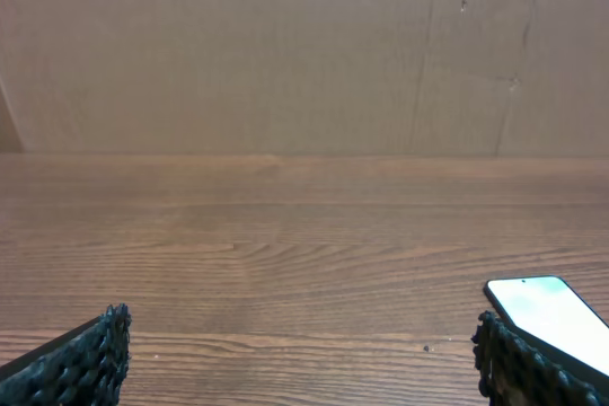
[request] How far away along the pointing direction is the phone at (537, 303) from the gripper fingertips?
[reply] 6.9 in in the pointing direction.
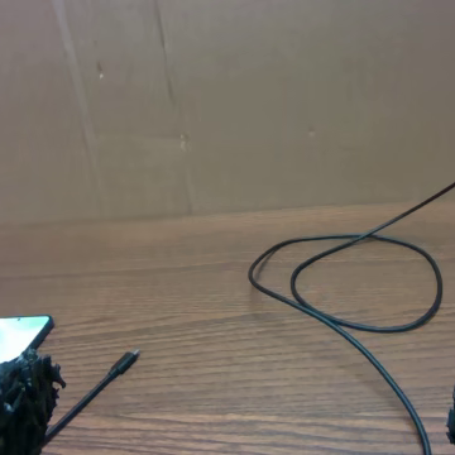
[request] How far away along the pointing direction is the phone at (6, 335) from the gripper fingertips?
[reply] 9.8 in in the pointing direction.
